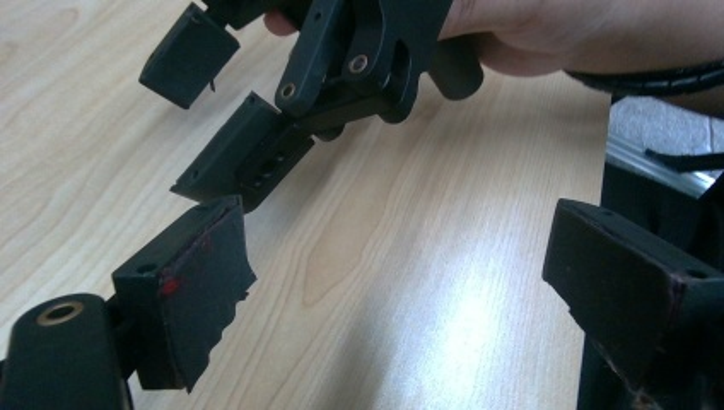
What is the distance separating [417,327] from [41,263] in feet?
0.546

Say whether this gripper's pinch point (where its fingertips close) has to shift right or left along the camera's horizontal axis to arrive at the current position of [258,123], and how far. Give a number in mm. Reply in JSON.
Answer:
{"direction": "left", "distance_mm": 41}

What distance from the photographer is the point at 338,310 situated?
0.168m

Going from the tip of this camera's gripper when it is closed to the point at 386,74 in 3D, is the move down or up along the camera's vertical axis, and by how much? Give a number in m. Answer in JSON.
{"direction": "up", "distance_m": 0.044}

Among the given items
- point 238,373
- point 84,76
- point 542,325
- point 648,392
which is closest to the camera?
point 648,392

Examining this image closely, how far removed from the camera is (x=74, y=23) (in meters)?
0.231

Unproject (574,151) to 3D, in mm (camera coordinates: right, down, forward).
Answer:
(141, -36, 245)

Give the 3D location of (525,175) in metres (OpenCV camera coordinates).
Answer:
(0.100, -0.019, 0.227)

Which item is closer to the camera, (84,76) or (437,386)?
(437,386)

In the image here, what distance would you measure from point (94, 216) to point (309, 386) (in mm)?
126

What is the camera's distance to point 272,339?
15.8cm

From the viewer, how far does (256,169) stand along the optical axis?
0.118 metres

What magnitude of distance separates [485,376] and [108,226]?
18.5 centimetres

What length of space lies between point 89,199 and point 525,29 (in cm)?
21.2

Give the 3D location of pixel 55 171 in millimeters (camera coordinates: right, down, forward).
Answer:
(-150, -17, 180)

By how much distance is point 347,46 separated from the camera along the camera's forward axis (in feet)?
0.383

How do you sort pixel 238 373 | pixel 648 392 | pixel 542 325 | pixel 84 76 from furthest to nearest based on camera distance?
pixel 84 76, pixel 542 325, pixel 238 373, pixel 648 392

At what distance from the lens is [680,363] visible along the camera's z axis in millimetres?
66

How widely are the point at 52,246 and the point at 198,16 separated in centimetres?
12.0

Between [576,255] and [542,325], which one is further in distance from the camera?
[542,325]

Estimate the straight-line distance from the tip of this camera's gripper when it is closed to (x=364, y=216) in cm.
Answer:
8.2

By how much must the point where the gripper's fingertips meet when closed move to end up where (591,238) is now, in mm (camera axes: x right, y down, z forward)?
(42, 0, -30)

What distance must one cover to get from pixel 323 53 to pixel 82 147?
15.4 centimetres

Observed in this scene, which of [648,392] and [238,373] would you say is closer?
[648,392]

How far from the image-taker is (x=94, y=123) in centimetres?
19.7

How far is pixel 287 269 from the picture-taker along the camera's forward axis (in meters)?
0.174

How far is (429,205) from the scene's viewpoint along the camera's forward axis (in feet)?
0.671
